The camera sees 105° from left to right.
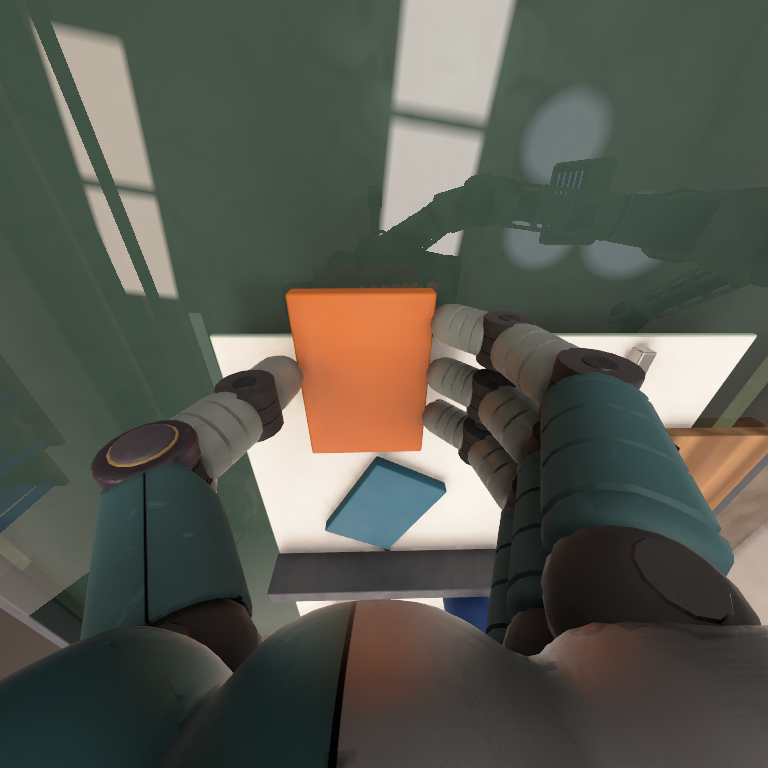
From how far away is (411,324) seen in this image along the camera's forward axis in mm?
182

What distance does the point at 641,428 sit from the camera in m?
0.076

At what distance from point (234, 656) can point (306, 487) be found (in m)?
0.275

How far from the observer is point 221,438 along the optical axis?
5.27 inches

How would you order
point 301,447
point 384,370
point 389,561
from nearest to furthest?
point 384,370 < point 301,447 < point 389,561

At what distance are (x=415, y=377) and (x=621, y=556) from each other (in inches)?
6.24

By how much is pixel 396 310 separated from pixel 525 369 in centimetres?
8.3

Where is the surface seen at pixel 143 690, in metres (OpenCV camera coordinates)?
(-0.035, 0.045, 0.043)

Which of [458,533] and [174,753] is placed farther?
[458,533]

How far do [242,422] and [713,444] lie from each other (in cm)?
42.9

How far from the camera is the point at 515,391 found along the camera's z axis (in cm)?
15.9

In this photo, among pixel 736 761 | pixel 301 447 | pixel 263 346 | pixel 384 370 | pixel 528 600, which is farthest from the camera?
pixel 301 447

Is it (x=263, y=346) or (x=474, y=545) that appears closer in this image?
(x=263, y=346)

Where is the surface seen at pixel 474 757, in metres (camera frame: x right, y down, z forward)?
(0.008, 0.032, 0.025)

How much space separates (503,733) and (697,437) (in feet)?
1.297

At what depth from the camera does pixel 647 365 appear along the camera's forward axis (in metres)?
0.245

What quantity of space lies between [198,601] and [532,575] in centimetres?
9.0

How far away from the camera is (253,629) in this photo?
78 millimetres

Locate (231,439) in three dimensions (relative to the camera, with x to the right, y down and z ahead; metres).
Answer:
(-0.072, 0.026, 0.138)

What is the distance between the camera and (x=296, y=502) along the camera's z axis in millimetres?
346

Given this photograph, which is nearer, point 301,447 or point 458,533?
point 301,447

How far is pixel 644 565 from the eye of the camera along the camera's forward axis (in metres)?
0.047

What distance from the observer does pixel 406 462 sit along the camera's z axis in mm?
316
